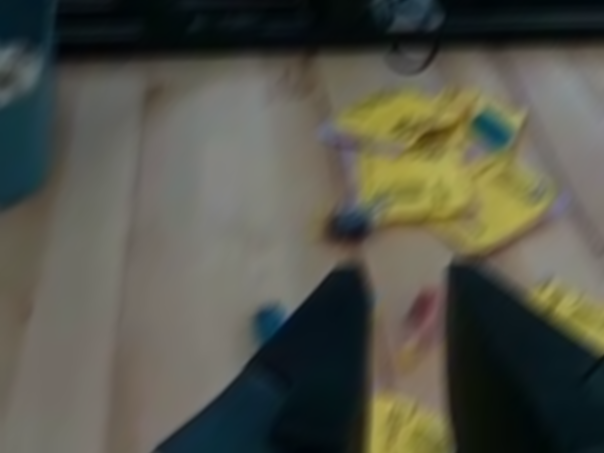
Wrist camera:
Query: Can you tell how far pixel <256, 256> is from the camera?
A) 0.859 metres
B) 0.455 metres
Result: B) 0.455 metres
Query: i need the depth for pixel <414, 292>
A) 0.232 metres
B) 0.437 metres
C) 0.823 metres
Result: B) 0.437 metres
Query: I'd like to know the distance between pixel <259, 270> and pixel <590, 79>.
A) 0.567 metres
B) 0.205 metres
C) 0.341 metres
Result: C) 0.341 metres
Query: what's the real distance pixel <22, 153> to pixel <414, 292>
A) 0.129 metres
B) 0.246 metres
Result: B) 0.246 metres
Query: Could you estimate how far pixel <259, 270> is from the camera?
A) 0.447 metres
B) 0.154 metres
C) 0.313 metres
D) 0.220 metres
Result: A) 0.447 metres
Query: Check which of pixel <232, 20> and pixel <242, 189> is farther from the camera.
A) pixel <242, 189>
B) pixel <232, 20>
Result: B) pixel <232, 20>
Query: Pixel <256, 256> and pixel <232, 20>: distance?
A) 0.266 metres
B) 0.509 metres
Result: A) 0.266 metres
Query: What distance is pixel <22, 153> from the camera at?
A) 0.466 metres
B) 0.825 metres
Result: A) 0.466 metres
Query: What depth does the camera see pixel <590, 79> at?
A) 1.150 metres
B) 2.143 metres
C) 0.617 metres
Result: C) 0.617 metres
